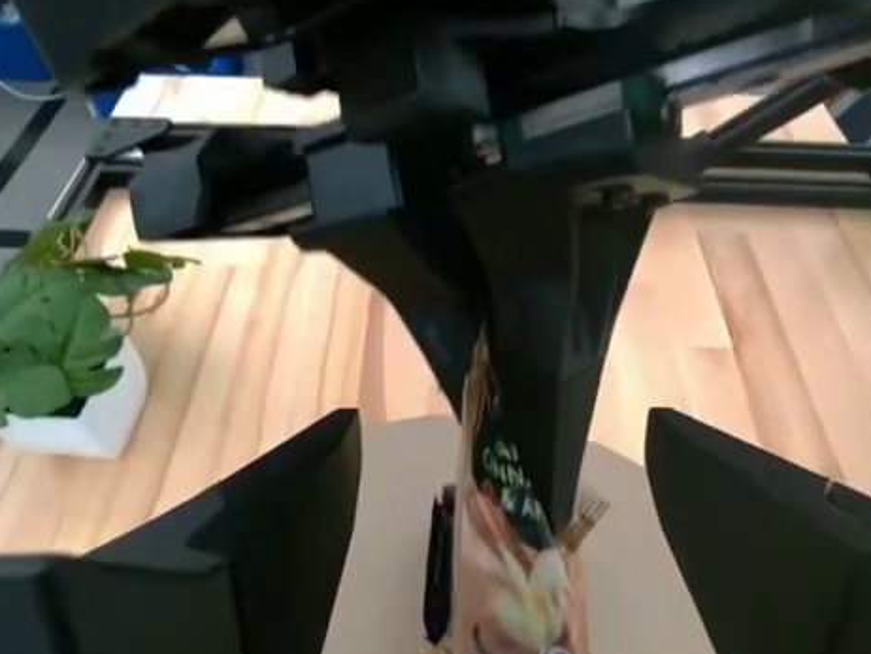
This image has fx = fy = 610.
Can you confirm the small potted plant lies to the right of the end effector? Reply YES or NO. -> NO
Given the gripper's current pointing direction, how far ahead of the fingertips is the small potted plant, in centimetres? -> 17.7
